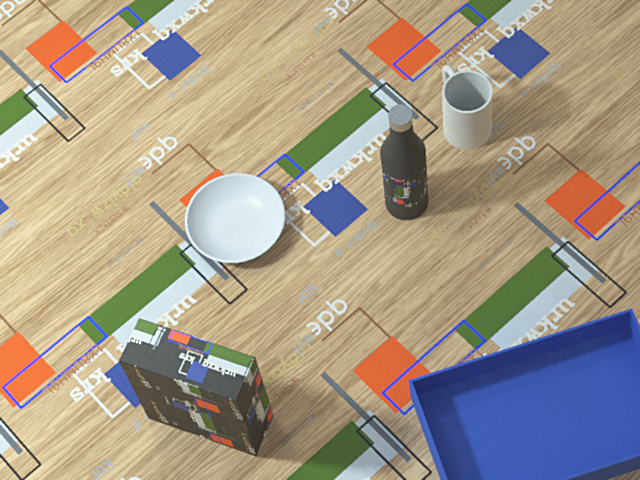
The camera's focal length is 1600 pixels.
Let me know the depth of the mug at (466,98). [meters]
2.24

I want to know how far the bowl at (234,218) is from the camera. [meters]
2.22

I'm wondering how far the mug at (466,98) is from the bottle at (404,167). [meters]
0.22

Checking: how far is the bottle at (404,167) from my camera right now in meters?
2.07

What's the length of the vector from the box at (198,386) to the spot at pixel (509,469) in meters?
0.42

